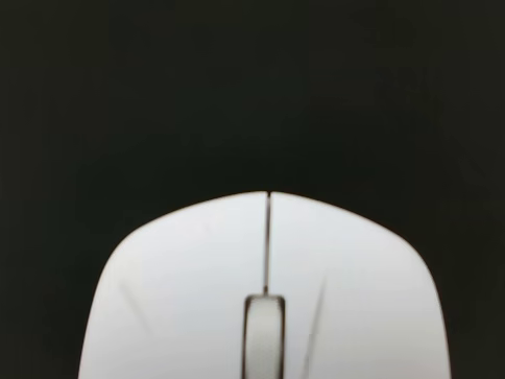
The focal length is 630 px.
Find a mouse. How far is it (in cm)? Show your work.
Position in the image: (264, 362)
Endpoints: (82, 346), (447, 346)
Apparent size = 447 − 82 = 365 px
True size ≈ 5.4 cm
Depth = focal length × true size / apparent size = 630 × 5.4 / 365 = 9.3 cm
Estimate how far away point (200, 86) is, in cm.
12.3
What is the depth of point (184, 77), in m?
0.123
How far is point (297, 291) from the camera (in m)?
0.093
